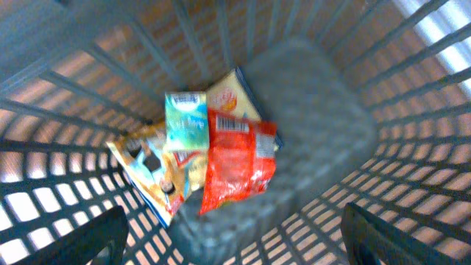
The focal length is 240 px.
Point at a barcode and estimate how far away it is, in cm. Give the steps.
Location: (228, 124)
Edges: (217, 123), (248, 126)
Span in pixels = sqrt((248 - 217)**2 + (126 - 123)**2) = 31 px
True span ~ 4.1 cm
Depth = focal length * true span / span in pixels = 240 * 4.1 / 31 = 31.7 cm
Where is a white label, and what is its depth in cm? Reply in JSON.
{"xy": [263, 140], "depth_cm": 32.3}
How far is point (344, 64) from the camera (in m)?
0.358
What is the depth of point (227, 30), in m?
0.264
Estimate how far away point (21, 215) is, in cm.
18.8
